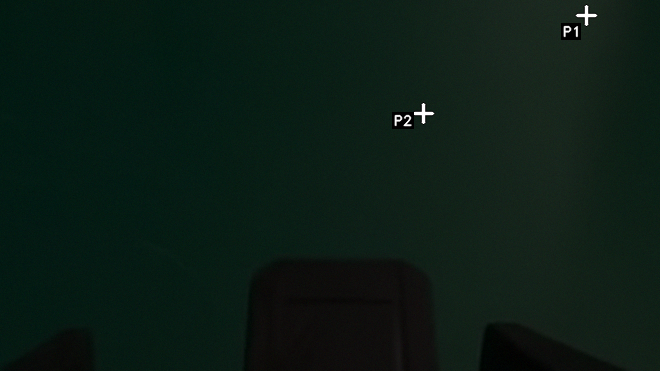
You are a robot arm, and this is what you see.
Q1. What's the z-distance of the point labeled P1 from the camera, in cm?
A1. about 31.5 centimeters

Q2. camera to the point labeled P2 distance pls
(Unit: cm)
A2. about 27.6 centimeters

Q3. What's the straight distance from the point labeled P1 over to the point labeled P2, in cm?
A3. about 8.6 centimeters

